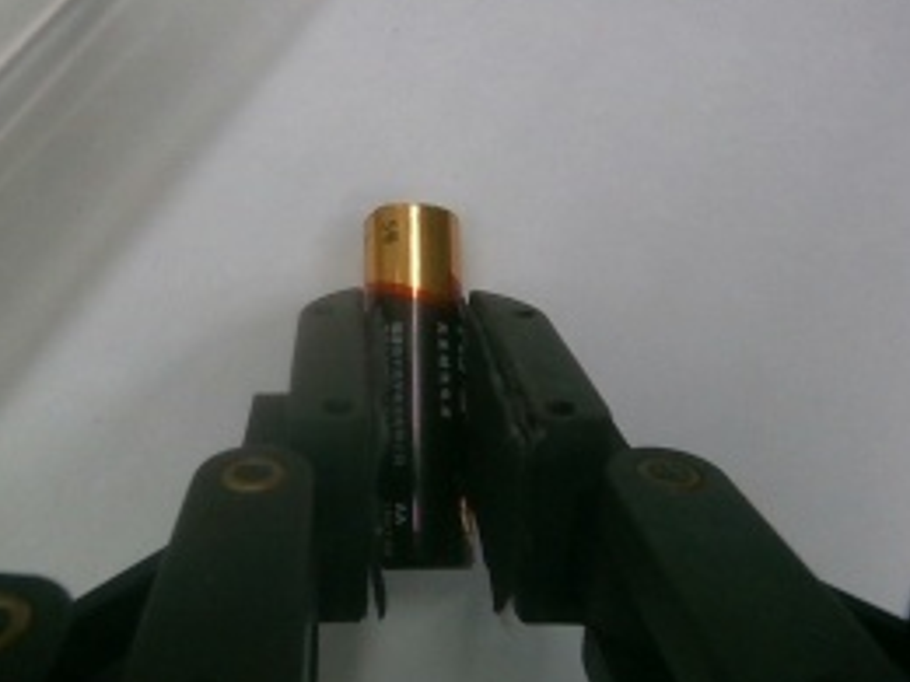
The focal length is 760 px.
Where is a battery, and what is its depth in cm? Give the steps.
Position in the image: (414, 365)
Edges: (413, 204), (418, 567)
Span in pixels = √((418 − 413)² + (567 − 204)²) = 363 px
True span ≈ 4.4 cm
Distance from the camera = focal length × true span / span in pixels = 760 × 4.4 / 363 = 9.2 cm
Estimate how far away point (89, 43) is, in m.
0.13
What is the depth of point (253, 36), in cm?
13.0
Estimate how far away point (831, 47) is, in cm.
13.9
